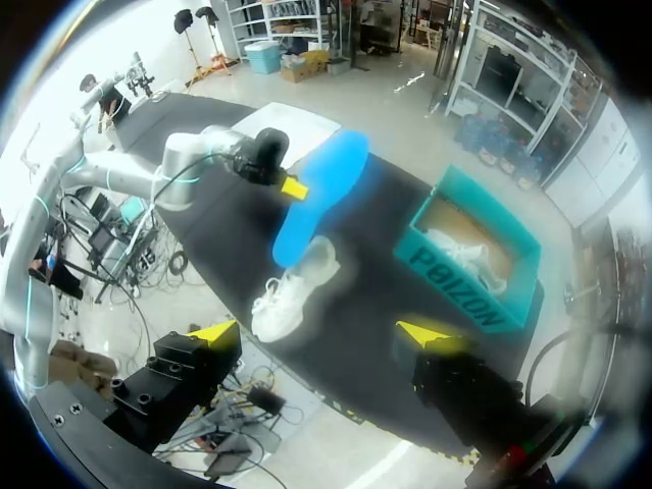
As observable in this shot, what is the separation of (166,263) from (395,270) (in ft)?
5.59

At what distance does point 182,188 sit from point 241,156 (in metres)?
0.16

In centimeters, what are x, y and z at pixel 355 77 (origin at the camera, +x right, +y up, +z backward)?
(47.1, 254.4, -254.6)

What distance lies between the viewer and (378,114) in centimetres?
209.6

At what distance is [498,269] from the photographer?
53.6cm

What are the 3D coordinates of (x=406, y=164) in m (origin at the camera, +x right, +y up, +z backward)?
(0.731, 0.724, -1.762)

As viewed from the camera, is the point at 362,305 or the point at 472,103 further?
the point at 472,103

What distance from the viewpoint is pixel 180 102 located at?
1130mm

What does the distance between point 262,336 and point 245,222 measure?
352mm

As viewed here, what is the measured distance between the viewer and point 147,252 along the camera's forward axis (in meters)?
1.41

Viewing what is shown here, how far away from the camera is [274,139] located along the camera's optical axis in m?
0.36

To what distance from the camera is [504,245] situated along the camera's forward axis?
0.54m

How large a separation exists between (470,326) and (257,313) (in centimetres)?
57.5

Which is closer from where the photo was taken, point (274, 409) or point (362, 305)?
point (362, 305)

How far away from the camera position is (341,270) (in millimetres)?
566

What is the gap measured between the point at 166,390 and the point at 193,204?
2.624ft

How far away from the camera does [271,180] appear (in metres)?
0.37

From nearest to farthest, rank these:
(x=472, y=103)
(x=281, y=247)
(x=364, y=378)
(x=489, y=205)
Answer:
(x=281, y=247) → (x=364, y=378) → (x=489, y=205) → (x=472, y=103)

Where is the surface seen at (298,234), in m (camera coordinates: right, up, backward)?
(-0.046, 0.016, -0.357)

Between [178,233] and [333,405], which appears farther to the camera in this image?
[333,405]

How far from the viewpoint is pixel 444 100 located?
2.25 m

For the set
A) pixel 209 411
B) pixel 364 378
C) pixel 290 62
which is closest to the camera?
pixel 364 378

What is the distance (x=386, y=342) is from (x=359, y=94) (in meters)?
2.88
